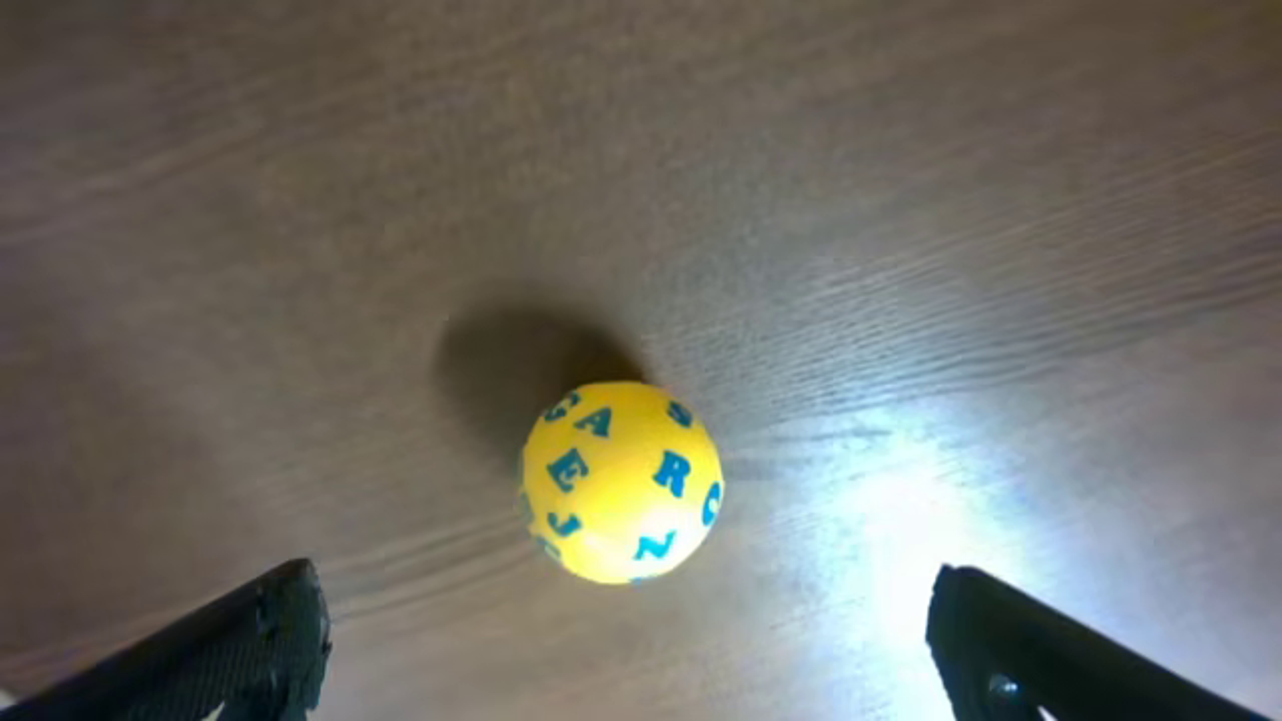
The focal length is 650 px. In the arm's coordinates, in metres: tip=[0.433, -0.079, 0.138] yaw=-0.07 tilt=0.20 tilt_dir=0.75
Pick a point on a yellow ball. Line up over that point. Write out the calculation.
Yellow ball: pixel (621, 463)
Spot straight below the gripper: (580, 341)
Offset right in the picture ≈ 0.009 m
Offset up in the picture ≈ -0.022 m
Picture right, in the arm's axes = (cos(yaw), sin(yaw)) = (cos(-0.07), sin(-0.07)) = (0.998, -0.070)
Picture up, in the arm's axes = (-sin(yaw), cos(yaw)) = (0.070, 0.998)
Move = offset right · picture right + offset up · picture up = 0.009 · (0.998, -0.070) + (-0.022) · (0.070, 0.998) = (0.007, -0.023) m
Target = tip + move = (0.433, -0.079) + (0.007, -0.023) = (0.440, -0.102) m
Distance to move = √(0.007² + (-0.023)²) = 0.024 m
Already lined up (within 0.02 m)? 0.024 ≥ 0.02, so no
